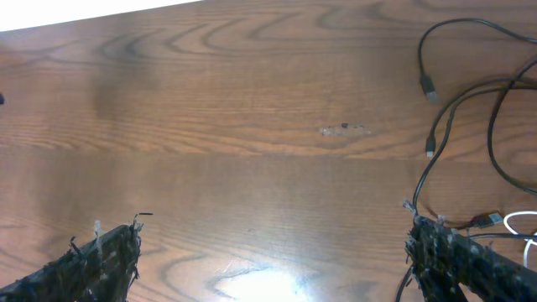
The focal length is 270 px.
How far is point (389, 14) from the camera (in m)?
0.48
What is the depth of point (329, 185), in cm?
43.8
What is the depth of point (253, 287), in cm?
43.5
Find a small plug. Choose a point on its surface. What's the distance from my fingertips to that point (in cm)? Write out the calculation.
Where the fingertips would meet: pixel (265, 249), depth ≈ 9.5 cm
Small plug: pixel (425, 80), depth ≈ 42.9 cm
Ahead = object depth − fingertip depth = 42.9 − 9.5 = 33.4 cm
Right of the fingertips ≈ 25.4 cm
Down from the fingertips ≈ -14.4 cm
Total distance = √(ahead² + right² + down²) = √(33.4² + 25.4² + (-14.4)²) = 44.4 cm
